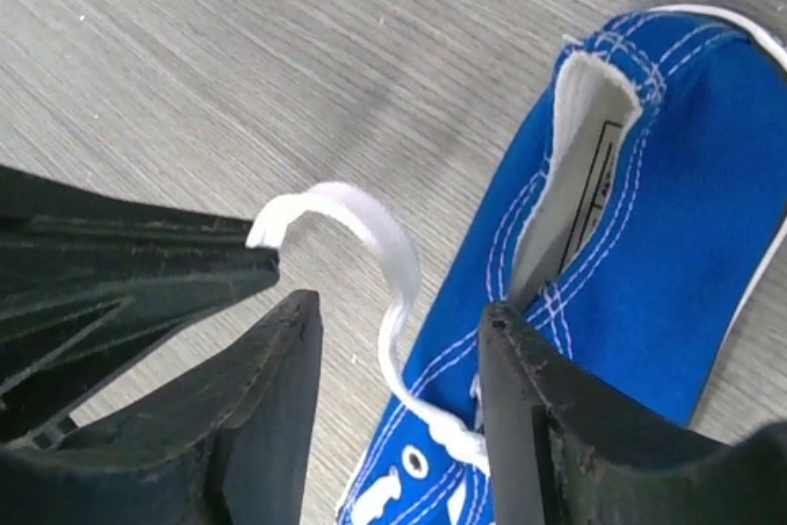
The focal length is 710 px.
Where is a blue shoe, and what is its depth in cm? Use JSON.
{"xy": [645, 192], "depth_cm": 15.9}
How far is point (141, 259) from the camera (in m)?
0.156
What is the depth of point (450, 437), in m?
0.186
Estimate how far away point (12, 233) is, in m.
0.142
